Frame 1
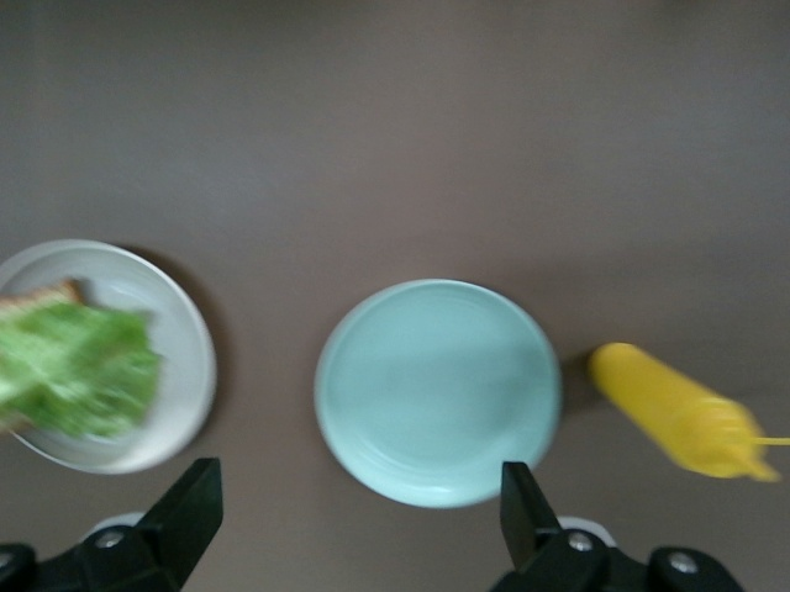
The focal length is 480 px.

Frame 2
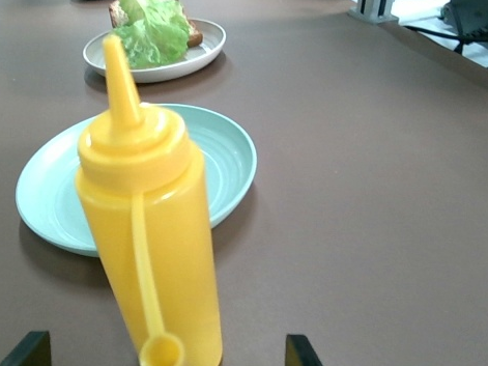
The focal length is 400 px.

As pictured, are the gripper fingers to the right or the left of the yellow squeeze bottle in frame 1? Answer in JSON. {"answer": "left"}
